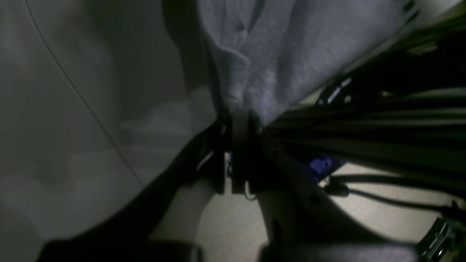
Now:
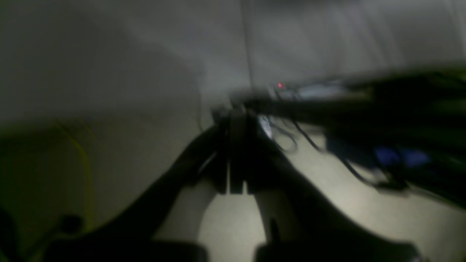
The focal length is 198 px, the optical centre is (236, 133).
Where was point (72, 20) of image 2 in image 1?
out of view
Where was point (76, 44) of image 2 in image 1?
out of view
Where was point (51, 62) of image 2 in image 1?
out of view
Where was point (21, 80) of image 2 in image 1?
out of view
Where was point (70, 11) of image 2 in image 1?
out of view
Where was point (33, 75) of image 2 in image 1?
out of view
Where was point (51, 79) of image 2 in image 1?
out of view
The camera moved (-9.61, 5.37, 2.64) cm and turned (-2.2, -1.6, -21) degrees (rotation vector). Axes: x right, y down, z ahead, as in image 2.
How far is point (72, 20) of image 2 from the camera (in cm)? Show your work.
In image 1: out of view, so can't triangulate
Depth ≈ 12.9 cm
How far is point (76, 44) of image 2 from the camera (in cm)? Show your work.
In image 1: out of view, so can't triangulate
Depth ≈ 13.1 cm
